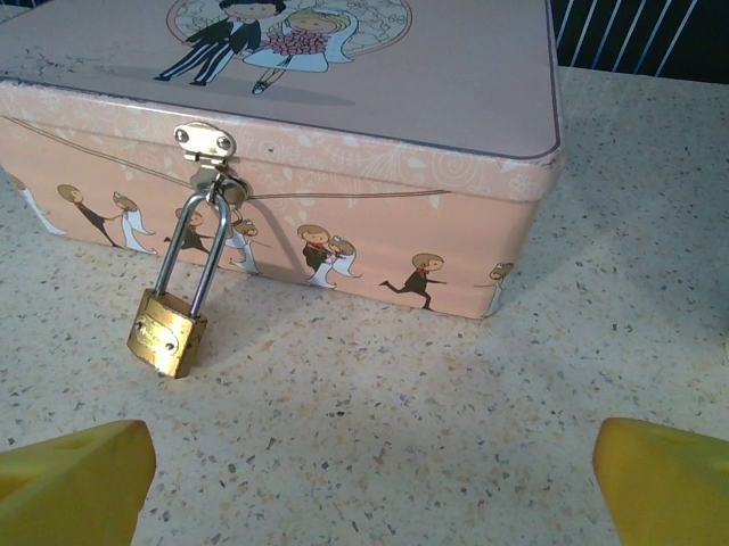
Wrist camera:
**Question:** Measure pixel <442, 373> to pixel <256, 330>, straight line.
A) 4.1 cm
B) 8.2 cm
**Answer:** B

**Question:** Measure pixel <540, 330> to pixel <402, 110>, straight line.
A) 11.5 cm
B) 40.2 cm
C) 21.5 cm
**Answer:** A

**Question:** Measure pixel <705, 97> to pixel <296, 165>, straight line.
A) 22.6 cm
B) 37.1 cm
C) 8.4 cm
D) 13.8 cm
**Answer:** B

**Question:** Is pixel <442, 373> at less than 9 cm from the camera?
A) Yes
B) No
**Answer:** B

